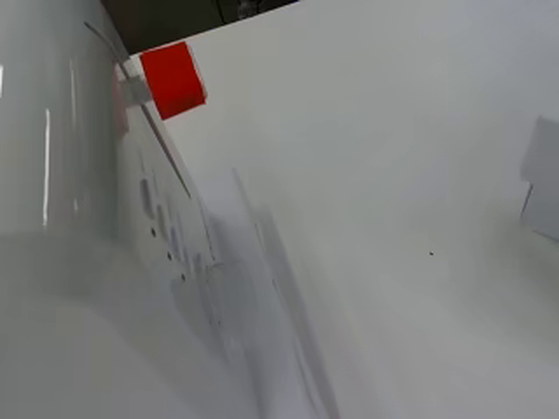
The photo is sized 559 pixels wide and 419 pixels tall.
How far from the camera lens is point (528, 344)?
0.319 m

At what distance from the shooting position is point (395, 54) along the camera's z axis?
1.634 feet

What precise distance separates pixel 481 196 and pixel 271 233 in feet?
0.510

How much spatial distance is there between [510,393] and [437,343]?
0.156 ft

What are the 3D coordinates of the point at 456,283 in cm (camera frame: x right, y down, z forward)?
(11.5, 4.9, 34.9)

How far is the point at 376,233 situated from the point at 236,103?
19.2cm

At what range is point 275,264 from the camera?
0.378 meters

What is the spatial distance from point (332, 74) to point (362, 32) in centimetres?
6.6

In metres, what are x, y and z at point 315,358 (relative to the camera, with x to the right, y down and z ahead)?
(0.021, 0.093, 0.332)

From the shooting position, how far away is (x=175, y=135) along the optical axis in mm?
476

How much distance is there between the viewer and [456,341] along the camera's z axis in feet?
1.071

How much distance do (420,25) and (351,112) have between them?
134 mm

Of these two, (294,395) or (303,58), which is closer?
(294,395)

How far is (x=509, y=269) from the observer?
350 millimetres

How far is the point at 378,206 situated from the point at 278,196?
0.078 metres

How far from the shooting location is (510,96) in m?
0.444

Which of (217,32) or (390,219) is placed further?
(217,32)

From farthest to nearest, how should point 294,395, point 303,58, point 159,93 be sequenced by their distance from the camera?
point 303,58, point 294,395, point 159,93

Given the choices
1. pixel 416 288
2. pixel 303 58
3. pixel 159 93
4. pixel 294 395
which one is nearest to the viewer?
pixel 159 93

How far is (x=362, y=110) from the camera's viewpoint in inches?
18.13

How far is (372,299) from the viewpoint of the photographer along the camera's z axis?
0.351m

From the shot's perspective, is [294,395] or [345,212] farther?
[345,212]

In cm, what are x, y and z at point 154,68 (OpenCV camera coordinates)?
(-4.7, -5.2, 19.7)
